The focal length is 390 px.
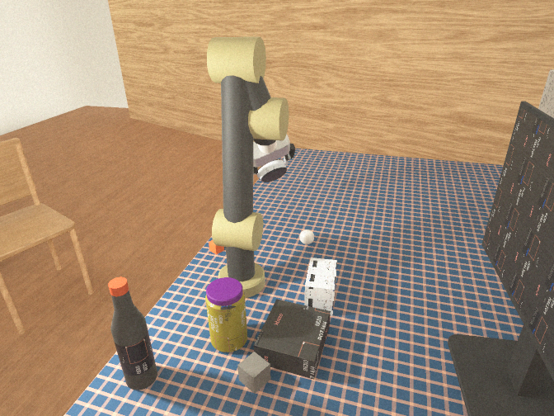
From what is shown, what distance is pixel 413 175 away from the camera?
5.220ft

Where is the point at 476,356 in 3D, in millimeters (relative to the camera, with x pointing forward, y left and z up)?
(788, -390, -292)

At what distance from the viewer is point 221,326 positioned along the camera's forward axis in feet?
2.53

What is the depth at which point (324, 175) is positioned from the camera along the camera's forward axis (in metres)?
1.60

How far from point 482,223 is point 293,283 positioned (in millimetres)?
666

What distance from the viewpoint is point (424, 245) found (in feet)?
3.78

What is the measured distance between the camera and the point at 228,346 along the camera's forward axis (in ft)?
2.61

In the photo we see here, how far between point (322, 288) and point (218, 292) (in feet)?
0.79

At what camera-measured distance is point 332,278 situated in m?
0.90

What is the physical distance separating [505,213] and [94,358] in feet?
5.92

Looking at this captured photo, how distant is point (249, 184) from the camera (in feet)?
2.86

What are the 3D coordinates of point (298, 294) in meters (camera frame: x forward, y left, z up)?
(0.969, -0.052, -0.211)

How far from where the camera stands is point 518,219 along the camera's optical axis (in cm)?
72.7

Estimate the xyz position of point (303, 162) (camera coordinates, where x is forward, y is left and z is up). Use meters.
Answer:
(1.736, -0.118, 0.201)

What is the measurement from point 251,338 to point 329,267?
0.796ft

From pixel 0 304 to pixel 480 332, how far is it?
7.823ft

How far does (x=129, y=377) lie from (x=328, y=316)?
40.5 centimetres

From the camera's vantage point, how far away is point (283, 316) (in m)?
0.83
